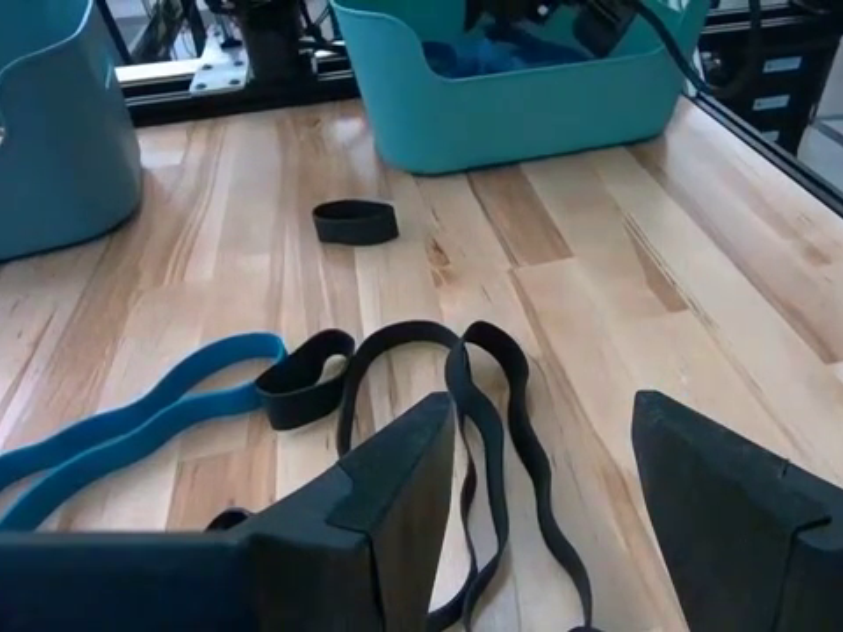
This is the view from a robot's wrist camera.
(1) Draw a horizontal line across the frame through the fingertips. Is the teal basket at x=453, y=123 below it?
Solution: no
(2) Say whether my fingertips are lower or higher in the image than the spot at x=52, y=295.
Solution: lower
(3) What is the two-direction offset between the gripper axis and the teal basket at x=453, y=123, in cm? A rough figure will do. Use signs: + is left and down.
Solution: 4, -5
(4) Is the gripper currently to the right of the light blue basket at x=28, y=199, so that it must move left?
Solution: yes
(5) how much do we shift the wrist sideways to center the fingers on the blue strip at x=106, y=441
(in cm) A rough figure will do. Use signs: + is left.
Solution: 19
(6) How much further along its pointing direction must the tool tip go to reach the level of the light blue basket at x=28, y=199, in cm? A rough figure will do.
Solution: 25
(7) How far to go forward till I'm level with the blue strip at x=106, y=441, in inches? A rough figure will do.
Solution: 5
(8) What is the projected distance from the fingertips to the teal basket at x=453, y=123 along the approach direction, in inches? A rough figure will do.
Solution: 13
